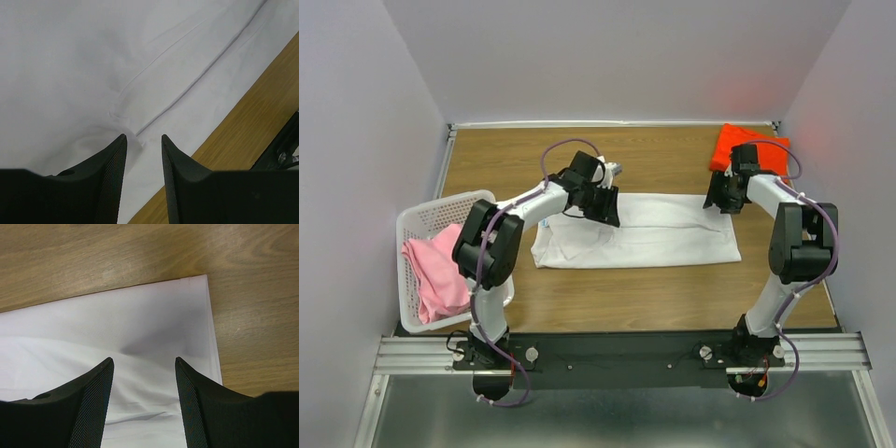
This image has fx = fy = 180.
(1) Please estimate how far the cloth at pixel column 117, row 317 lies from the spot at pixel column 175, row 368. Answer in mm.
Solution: 67
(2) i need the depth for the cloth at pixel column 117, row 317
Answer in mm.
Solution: 162
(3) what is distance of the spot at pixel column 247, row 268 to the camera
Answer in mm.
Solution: 130
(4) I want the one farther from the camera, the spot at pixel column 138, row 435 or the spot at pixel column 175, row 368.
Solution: spot at pixel column 138, row 435
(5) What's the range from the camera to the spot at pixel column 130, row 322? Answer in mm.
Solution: 162
